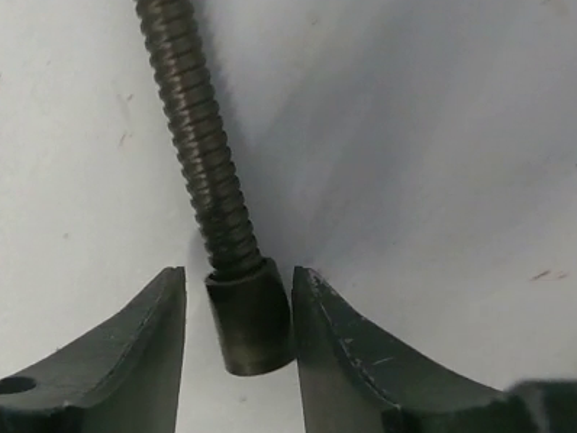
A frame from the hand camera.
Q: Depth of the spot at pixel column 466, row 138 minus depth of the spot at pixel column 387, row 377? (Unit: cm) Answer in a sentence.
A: The gap is 6.8 centimeters.
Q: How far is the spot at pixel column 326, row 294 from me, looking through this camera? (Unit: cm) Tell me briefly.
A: Around 11.8 centimeters.
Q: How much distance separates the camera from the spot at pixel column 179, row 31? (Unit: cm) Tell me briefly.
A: Around 13.5 centimeters.
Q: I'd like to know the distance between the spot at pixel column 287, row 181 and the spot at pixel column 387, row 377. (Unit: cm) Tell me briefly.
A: 8.4 centimeters
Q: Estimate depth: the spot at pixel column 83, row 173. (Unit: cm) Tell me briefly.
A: 16.0 centimeters, roughly.
